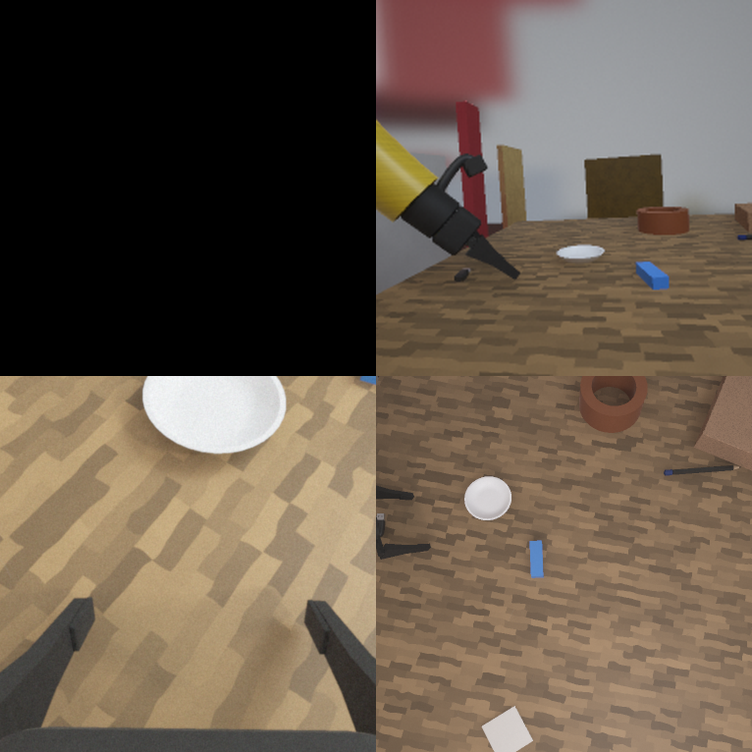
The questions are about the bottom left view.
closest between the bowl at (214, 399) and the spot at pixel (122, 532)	the spot at pixel (122, 532)
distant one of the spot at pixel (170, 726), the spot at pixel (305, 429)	the spot at pixel (305, 429)
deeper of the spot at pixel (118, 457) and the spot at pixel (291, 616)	the spot at pixel (118, 457)
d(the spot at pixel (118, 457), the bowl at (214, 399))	7 cm
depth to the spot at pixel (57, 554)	16 cm
